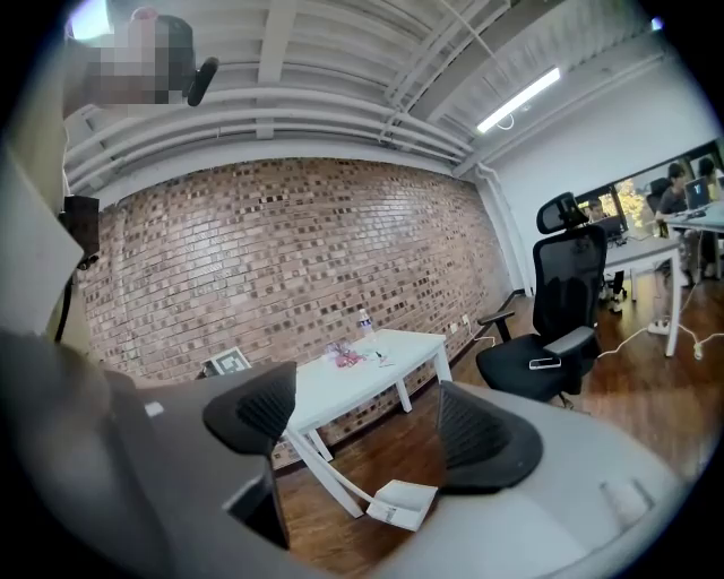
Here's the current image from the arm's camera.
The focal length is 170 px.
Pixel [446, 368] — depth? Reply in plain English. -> Measured from the camera, pixel [446, 368] is 80.0cm away.
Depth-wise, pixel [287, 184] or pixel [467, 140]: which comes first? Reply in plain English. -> Checking pixel [287, 184] against pixel [467, 140], the one with less depth is pixel [287, 184].
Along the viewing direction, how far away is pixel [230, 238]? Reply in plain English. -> Pixel [230, 238] has a depth from the camera of 94.7cm.
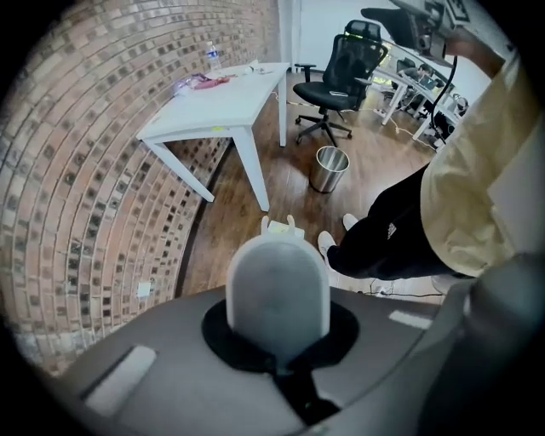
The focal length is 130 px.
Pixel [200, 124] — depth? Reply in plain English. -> Measured from the camera, pixel [200, 124] is 32.7cm away.
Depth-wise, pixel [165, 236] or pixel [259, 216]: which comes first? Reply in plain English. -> Checking pixel [165, 236] against pixel [259, 216], the one with less depth is pixel [165, 236].
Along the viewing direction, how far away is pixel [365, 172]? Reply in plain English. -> Pixel [365, 172] has a depth from the camera of 109.1cm.
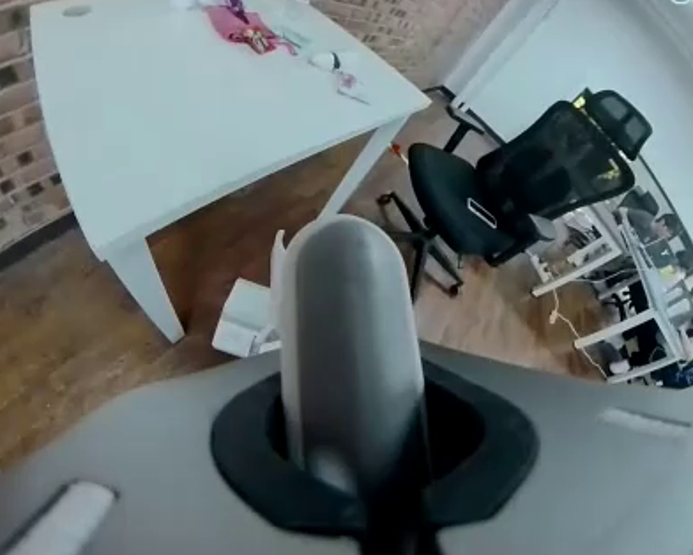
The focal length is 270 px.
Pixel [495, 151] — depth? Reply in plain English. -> Measured from the camera, pixel [495, 151] is 105.0cm away.
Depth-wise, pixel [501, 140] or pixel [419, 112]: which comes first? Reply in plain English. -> Checking pixel [501, 140] against pixel [419, 112], the one with less depth is pixel [419, 112].
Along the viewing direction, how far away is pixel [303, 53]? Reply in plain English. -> Pixel [303, 53] has a depth from the camera of 42.7cm.
